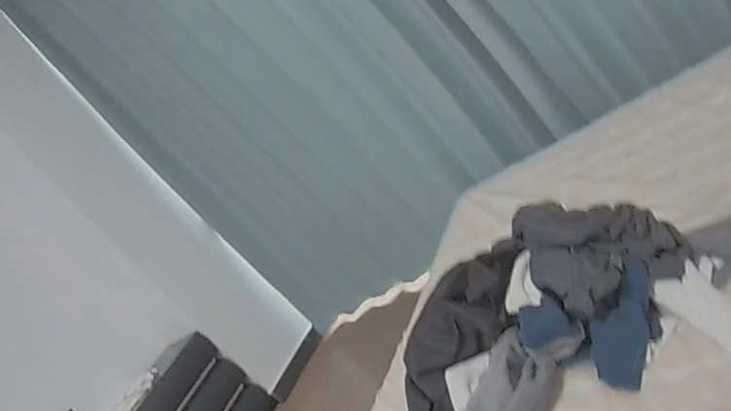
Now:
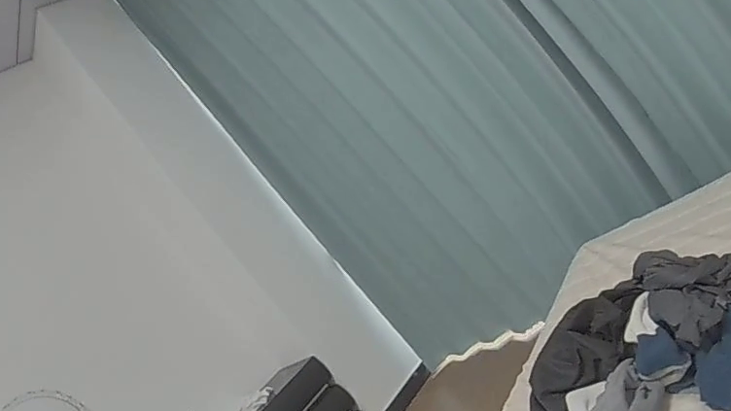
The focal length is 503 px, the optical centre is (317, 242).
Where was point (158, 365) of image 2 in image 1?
[33, 358]
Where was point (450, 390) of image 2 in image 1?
[344, 351]
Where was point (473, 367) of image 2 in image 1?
[366, 326]
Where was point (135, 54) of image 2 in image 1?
out of view
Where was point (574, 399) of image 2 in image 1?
[454, 378]
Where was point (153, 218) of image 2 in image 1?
[12, 198]
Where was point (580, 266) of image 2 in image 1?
[460, 218]
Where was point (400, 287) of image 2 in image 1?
[281, 248]
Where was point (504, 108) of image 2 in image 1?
[373, 51]
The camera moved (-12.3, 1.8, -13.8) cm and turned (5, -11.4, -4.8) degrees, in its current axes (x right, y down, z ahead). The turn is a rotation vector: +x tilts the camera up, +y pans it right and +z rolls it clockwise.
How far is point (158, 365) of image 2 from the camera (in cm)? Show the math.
Match in image 1: (33, 358)
Lens distortion: too large to triangulate
Estimated depth ≈ 237.9 cm
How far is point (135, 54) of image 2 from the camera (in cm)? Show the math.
Match in image 1: out of view, so can't triangulate
Estimated depth ≈ 261.8 cm
